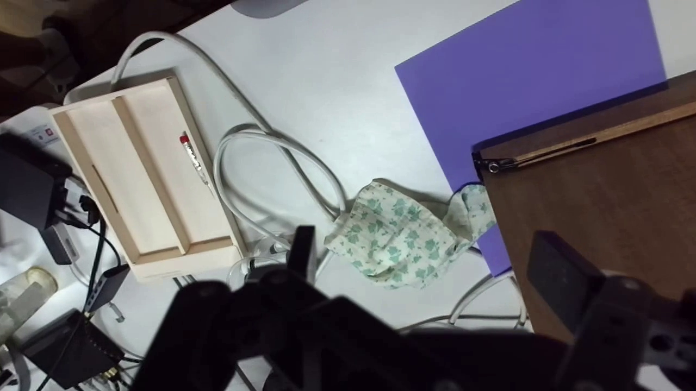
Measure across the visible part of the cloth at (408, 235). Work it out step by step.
Real span ≈ 19.7 cm
Edge pixels: (332, 233), (478, 237)
Span in the image = √((478 − 332)² + (237 − 233)²) = 146 px
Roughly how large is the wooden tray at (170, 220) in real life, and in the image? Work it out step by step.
Real span ≈ 28.1 cm
Edge pixels: (112, 93), (187, 273)
Span in the image = √((187 − 112)² + (273 − 93)²) = 195 px
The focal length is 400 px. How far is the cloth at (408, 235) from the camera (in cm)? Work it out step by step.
Depth = focal length × real span / span in the image = 400 × 19.7 / 146 = 54.0 cm
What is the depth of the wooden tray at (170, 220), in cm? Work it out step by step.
Depth = focal length × real span / span in the image = 400 × 28.1 / 195 = 57.6 cm
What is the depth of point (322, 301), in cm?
9.9
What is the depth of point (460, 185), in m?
0.529
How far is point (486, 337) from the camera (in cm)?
9.5
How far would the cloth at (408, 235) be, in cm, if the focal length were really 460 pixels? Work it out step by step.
Depth = focal length × real span / span in the image = 460 × 19.7 / 146 = 62.1 cm
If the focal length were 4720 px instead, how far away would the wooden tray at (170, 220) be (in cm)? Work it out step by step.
Depth = focal length × real span / span in the image = 4720 × 28.1 / 195 = 680.2 cm
